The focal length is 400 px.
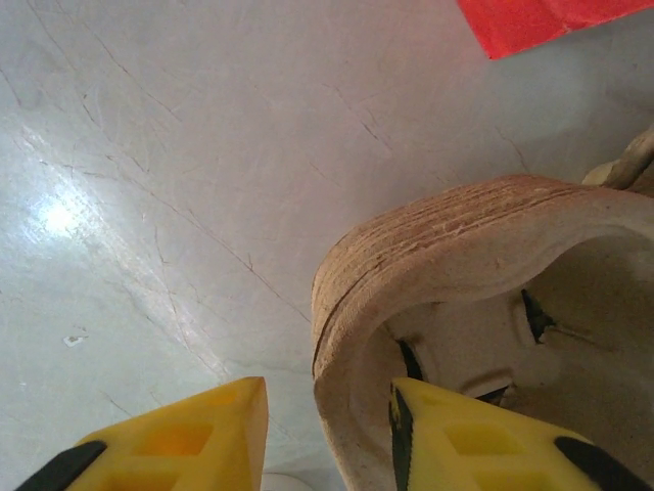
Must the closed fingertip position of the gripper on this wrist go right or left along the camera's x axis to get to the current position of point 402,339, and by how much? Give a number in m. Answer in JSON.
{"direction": "right", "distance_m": 0.026}

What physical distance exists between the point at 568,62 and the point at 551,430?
160 mm

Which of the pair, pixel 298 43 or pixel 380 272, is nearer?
pixel 380 272

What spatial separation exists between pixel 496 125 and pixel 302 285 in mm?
110

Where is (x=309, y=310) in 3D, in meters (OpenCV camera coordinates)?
(-0.006, 0.030, 0.190)

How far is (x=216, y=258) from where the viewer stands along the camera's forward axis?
0.182 meters

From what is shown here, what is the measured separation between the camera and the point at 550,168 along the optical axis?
177mm

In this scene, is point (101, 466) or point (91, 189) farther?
point (91, 189)

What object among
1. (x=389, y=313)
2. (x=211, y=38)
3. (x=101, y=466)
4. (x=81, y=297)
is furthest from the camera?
(x=81, y=297)

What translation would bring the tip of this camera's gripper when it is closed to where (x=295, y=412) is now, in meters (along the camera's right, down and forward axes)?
(-0.015, 0.050, 0.112)

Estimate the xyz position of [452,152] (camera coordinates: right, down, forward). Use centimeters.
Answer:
(5.6, -4.1, 17.3)

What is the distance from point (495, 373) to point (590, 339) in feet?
0.109

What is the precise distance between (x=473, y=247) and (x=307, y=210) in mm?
98

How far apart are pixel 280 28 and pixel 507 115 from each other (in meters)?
0.101

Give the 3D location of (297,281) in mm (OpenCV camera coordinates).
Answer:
(-11, 16, 186)

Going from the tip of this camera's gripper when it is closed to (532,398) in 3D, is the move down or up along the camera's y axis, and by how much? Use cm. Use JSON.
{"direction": "down", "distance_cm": 1.9}

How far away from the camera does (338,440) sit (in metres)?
0.097

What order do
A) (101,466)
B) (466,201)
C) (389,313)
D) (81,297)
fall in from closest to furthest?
(101,466)
(389,313)
(466,201)
(81,297)

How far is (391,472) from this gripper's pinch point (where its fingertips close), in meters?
0.030

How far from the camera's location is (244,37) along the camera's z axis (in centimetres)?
15.8

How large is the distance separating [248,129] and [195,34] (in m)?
0.041

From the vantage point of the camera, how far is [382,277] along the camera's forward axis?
0.091 m

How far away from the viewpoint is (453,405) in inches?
2.94

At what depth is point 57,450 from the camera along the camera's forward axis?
205 millimetres

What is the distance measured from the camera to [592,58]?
0.165 metres

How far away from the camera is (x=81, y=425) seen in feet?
0.661

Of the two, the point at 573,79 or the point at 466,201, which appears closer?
the point at 466,201
